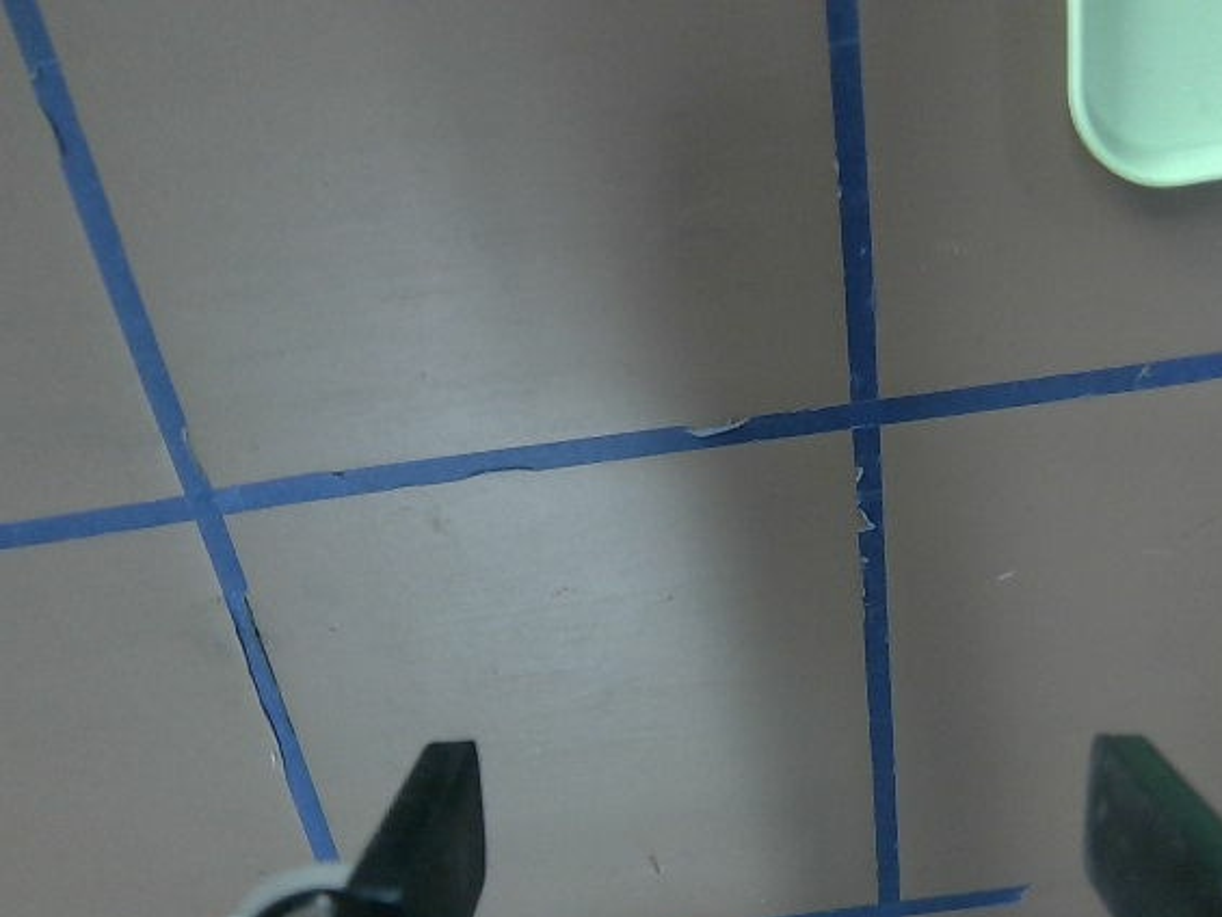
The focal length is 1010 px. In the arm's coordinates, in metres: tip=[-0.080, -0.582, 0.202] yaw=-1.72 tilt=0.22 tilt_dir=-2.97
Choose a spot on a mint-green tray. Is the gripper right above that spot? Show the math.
Mint-green tray: pixel (1190, 91)
Where the gripper would land: (710, 381)
Gap right in the picture: about 0.156 m
Gap up in the picture: about 0.090 m
Picture right, in the arm's axes = (cos(yaw), sin(yaw)) = (cos(-1.72), sin(-1.72)) = (-0.149, -0.989)
Picture up, in the arm's axes = (-sin(yaw), cos(yaw)) = (0.989, -0.149)
Move = gap right * picture right + gap up * picture up = 0.156 * (-0.149, -0.989) + 0.090 * (0.989, -0.149) = (0.066, -0.168) m
Target = tip + move = (-0.080, -0.582) + (0.066, -0.168) = (-0.014, -0.750) m
Length of the move = sqrt(0.066^2 + (-0.168)^2) = 0.180 m
Lined up (within 0.02 m)? 0.180 >= 0.02, so no
